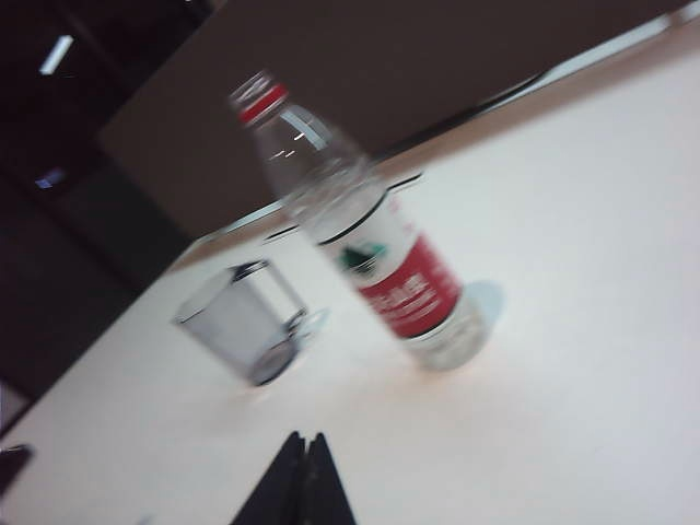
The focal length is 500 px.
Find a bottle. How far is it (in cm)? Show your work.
Position in the image: (322, 177)
Endpoints: (322, 250), (388, 192)
Apparent size = √((388 - 322)² + (250 - 192)²) = 88 px
Actual size ≈ 5.4 cm
Distance from the camera = focal length · actual size / apparent size = 500 · 5.4 / 88 = 30.7 cm
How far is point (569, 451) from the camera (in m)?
0.247
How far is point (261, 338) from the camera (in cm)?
47.9
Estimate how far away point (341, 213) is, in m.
0.290
